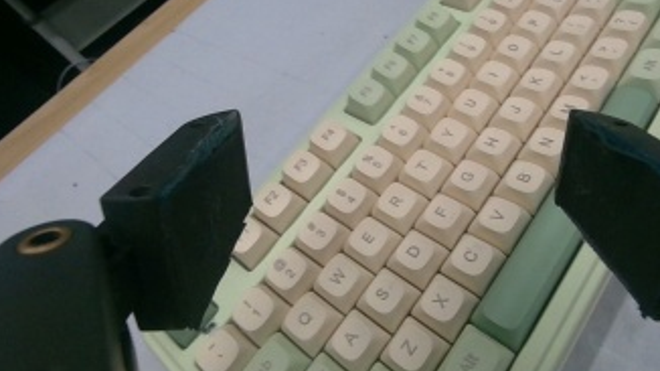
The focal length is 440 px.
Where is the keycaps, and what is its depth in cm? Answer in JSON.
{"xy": [428, 228], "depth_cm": 17.0}
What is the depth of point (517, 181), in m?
0.169
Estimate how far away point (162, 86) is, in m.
0.335
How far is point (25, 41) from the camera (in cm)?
131.0
